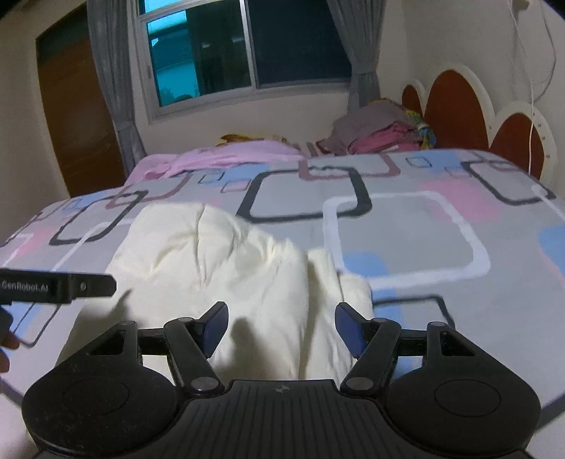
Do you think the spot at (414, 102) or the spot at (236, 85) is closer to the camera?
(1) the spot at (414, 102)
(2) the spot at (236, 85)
(1) the spot at (414, 102)
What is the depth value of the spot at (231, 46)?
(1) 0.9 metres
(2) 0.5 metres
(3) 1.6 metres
(3) 1.6 metres
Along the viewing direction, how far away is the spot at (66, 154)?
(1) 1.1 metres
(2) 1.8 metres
(2) 1.8 metres
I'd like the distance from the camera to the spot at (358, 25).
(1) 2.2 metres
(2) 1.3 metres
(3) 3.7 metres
(2) 1.3 metres
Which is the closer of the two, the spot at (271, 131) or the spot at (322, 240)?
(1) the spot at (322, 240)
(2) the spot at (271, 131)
(1) the spot at (322, 240)
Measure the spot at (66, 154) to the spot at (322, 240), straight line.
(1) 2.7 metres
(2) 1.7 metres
(1) 2.7 metres
